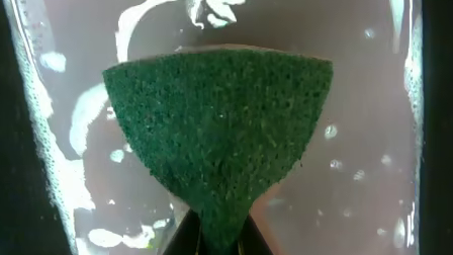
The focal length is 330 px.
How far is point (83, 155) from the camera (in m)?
0.158
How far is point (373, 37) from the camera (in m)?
0.138
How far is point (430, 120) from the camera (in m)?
0.139
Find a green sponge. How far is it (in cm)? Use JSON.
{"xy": [216, 107], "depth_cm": 7.9}
